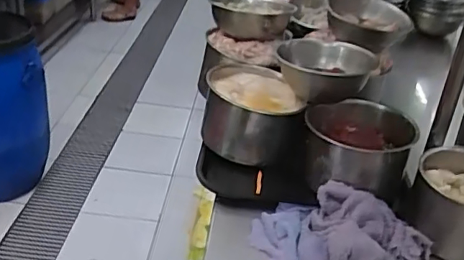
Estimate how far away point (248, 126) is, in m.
0.870
